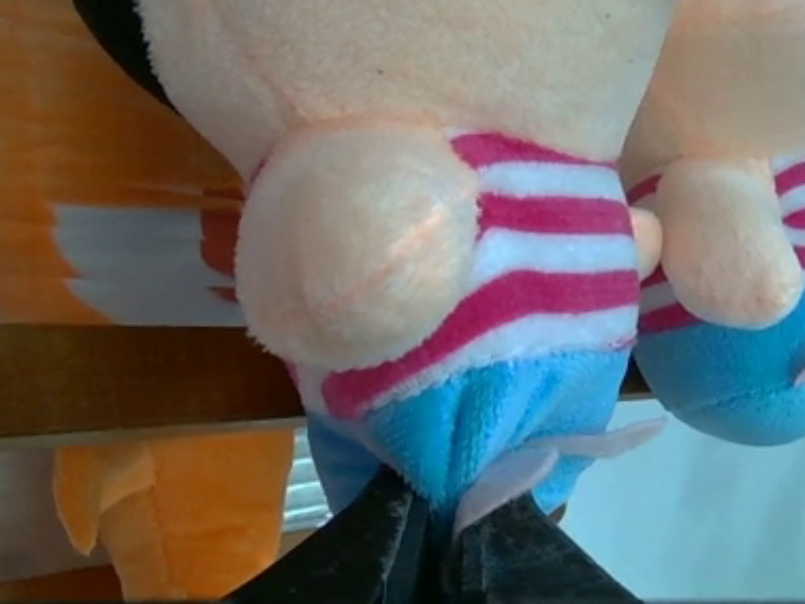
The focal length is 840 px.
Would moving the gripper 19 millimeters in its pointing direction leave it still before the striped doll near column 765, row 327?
Yes.
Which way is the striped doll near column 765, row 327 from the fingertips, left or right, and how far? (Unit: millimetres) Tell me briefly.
Something like 69 millimeters to the right.
